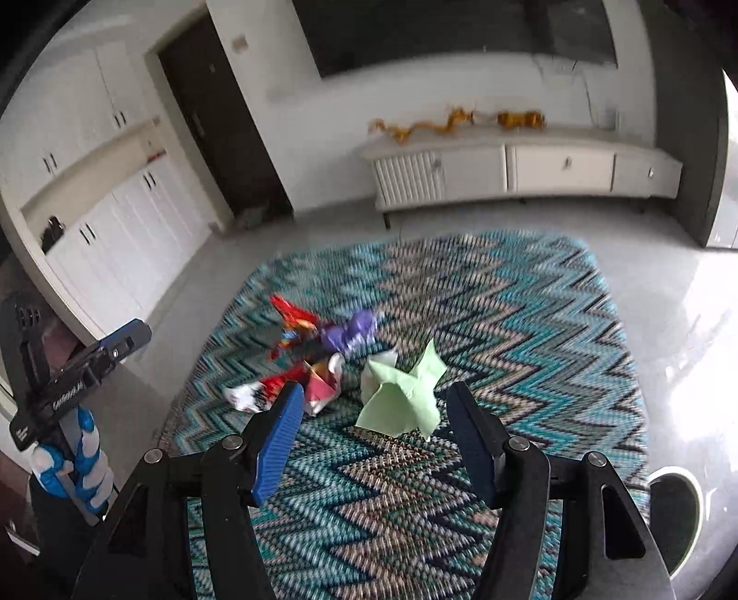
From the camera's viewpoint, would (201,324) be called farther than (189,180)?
No

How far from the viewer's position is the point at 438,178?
1140 mm

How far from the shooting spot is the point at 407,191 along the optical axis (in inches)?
47.59

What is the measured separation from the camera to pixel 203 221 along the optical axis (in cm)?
214.6

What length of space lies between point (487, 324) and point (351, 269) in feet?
0.722

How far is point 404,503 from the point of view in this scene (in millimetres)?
199

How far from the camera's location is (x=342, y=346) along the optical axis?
1.005 feet

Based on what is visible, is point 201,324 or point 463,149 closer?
point 463,149

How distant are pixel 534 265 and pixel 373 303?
0.731 ft

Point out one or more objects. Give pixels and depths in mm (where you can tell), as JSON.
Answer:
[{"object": "bin", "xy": [678, 512]}, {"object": "crumpled green paper", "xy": [401, 392], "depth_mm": 225}, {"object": "purple scrap", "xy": [349, 332], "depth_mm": 310}]

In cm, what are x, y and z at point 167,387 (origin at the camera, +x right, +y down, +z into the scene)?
(-108.7, 38.5, 116.0)

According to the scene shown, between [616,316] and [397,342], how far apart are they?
0.273m

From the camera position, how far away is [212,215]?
7.280 ft

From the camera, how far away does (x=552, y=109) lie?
0.962m

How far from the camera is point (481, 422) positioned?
8.7cm

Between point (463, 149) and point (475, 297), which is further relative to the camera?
point (463, 149)

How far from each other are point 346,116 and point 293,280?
1185mm

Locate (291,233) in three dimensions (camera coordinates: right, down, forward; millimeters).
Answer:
(-514, -493, 1651)
